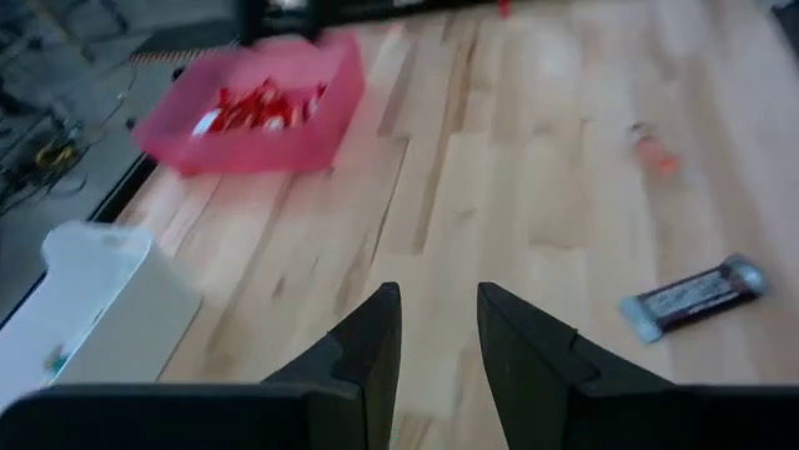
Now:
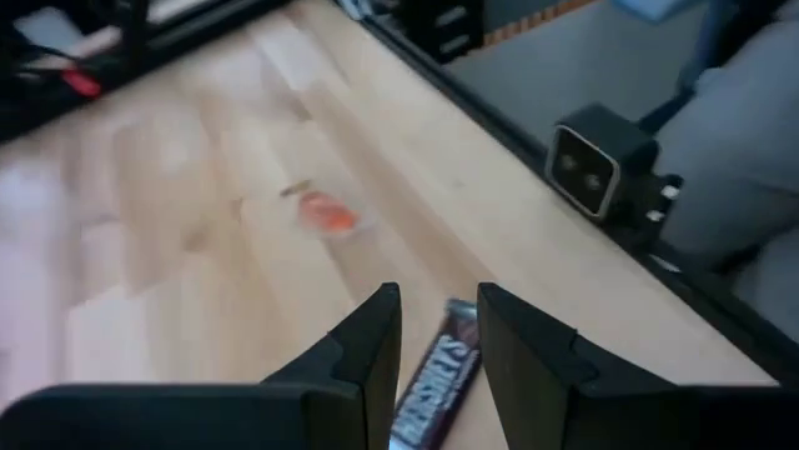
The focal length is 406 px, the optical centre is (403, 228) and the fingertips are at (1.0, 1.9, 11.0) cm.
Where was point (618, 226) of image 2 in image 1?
out of view
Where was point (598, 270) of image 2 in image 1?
out of view
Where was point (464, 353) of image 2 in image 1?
[727, 290]
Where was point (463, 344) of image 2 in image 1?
[728, 284]
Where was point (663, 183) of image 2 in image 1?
out of view
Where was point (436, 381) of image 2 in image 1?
[693, 292]
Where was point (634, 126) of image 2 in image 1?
out of view
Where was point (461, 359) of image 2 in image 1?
[722, 292]
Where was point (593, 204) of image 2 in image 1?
out of view
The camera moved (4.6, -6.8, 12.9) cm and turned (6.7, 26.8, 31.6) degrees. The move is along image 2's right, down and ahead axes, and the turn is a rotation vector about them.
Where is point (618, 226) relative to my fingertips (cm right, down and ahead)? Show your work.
Match in image 1: out of view, so can't triangulate
Depth by eye ~ 22.4 cm
Right of the camera = (x - centre x) * depth / focal length = (618 - 403) * 22.4 / 406 = 11.9 cm
Down from the camera = (y - centre y) * depth / focal length = (226 - 228) * 22.4 / 406 = -0.1 cm
Offset = (right, down, depth) - fingertips = (11.9, -0.1, 22.4) - (1.0, 1.9, 11.0) = (10.9, -2.0, 11.4) cm
Between the fingers? no
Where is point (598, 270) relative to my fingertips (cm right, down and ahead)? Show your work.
Match in image 1: out of view, so can't triangulate
Depth by eye ~ 21.6 cm
Right of the camera = (x - centre x) * depth / focal length = (598 - 403) * 21.6 / 406 = 10.4 cm
Down from the camera = (y - centre y) * depth / focal length = (270 - 228) * 21.6 / 406 = 2.2 cm
Offset = (right, down, depth) - fingertips = (10.4, 2.2, 21.6) - (1.0, 1.9, 11.0) = (9.4, 0.3, 10.6) cm
Between the fingers? no
